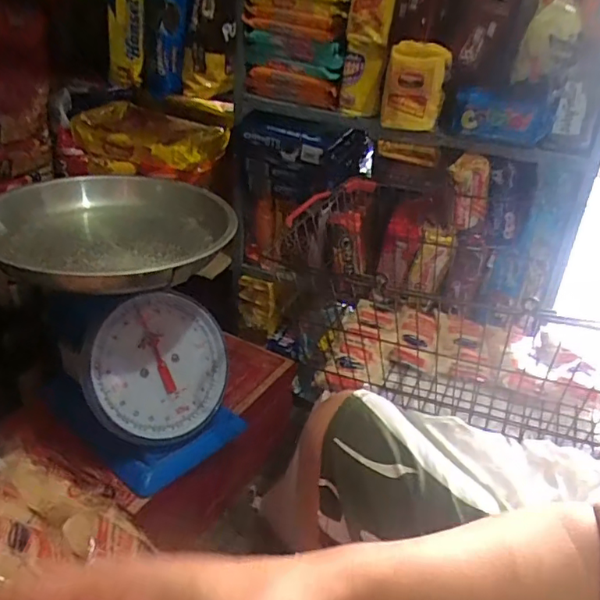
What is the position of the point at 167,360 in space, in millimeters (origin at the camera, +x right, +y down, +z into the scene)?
(-190, 86, 788)

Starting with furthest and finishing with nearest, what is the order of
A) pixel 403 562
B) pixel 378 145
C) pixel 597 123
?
pixel 378 145, pixel 597 123, pixel 403 562

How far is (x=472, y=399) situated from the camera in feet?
2.38

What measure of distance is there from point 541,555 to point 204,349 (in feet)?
2.02

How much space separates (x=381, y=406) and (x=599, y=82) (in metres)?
0.51

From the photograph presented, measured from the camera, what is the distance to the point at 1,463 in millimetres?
697

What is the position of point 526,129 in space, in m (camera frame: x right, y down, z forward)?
(0.320, -0.240, 0.755)

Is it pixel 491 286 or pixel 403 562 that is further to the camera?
pixel 491 286

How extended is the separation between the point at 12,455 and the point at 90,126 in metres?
0.55

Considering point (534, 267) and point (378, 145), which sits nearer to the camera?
point (534, 267)

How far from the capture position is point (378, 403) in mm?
498

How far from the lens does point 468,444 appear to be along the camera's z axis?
0.60 meters

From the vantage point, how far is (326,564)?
24.5 cm

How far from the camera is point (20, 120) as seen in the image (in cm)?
85.9

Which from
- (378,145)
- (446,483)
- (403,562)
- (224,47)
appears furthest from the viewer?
(378,145)

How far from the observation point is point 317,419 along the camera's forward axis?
52.4 centimetres

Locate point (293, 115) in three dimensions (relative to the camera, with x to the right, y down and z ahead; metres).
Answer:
(-0.010, -0.299, 0.877)

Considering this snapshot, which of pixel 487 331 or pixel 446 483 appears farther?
pixel 487 331

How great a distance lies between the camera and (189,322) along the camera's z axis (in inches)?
32.24

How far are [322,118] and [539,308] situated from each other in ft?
1.50

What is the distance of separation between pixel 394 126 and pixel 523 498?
1.762 ft

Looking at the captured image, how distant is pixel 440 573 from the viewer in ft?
0.85

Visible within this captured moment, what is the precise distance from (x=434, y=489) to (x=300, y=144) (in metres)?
0.60
